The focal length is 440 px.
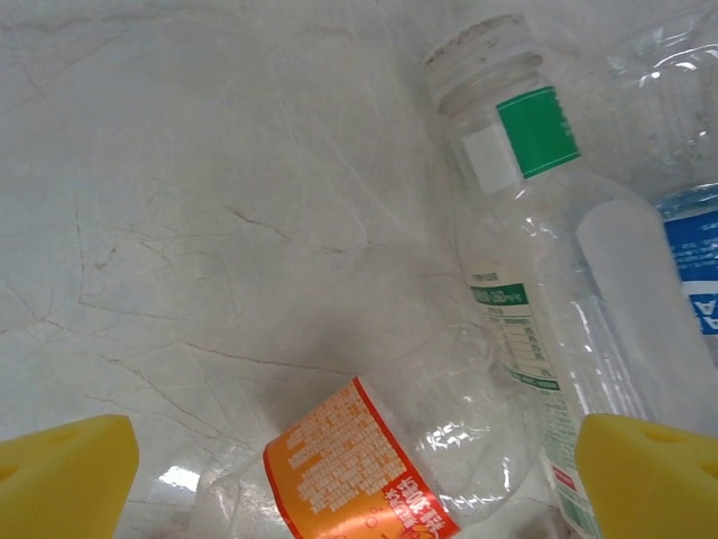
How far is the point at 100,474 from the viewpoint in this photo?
8.1cm

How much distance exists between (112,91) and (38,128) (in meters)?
0.029

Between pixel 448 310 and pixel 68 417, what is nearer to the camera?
pixel 68 417

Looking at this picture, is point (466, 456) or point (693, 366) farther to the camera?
point (466, 456)

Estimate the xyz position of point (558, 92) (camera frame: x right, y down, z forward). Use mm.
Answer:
(96, -83, 204)

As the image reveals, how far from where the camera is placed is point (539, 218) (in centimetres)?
14.7

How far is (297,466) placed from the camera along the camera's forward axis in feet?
0.446

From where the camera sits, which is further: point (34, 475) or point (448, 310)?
point (448, 310)

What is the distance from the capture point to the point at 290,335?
17.6cm

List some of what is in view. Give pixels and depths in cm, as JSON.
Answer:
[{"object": "loose orange-labelled bottle", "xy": [370, 466], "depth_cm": 13.1}]

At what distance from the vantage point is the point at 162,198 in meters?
0.165

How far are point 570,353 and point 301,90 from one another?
139 mm

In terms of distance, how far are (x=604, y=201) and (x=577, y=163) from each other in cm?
1.6

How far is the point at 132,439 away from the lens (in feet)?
0.303

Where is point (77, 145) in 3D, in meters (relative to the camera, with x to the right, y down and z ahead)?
(-0.099, -0.045, 0.158)

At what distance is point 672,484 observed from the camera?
0.067 metres

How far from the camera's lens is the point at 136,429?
0.162m

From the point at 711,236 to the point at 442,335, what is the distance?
0.340 ft
